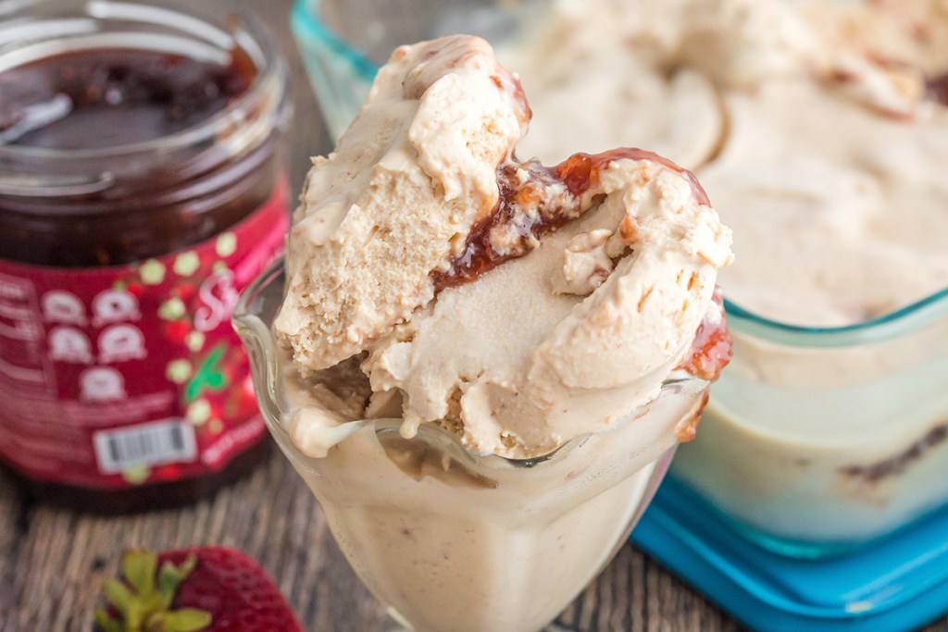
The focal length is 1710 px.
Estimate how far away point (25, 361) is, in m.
0.437
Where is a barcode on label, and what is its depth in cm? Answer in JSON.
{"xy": [145, 445], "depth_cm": 45.3}
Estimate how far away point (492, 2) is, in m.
0.609
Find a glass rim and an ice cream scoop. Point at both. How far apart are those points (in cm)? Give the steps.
Glass rim: pixel (384, 425), depth ≈ 31.7 cm
Ice cream scoop: pixel (495, 264), depth ≈ 32.4 cm
Difference in the image plane ≈ 3.6 cm
Depth difference = 32.4 - 31.7 = 0.7 cm
Distance = √(difference in the image plane² + depth difference²) = √(3.6² + 0.7²) = 3.7 cm
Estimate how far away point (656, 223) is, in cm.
31.0
